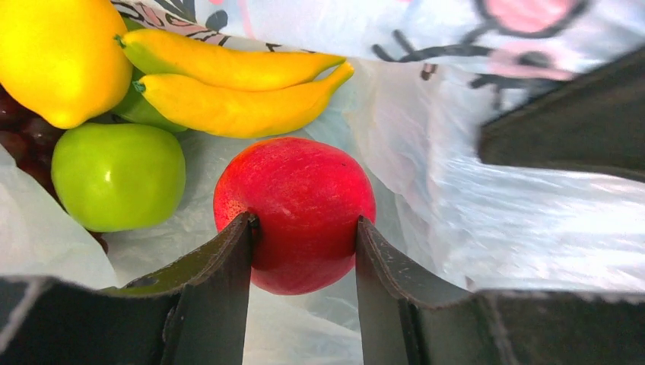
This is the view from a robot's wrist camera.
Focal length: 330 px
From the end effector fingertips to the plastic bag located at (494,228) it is 7.7 centimetres.
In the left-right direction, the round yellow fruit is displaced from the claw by 12.9 centimetres left.
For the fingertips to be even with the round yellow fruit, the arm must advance 7.6 centimetres.
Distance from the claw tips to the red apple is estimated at 2.2 centimetres.
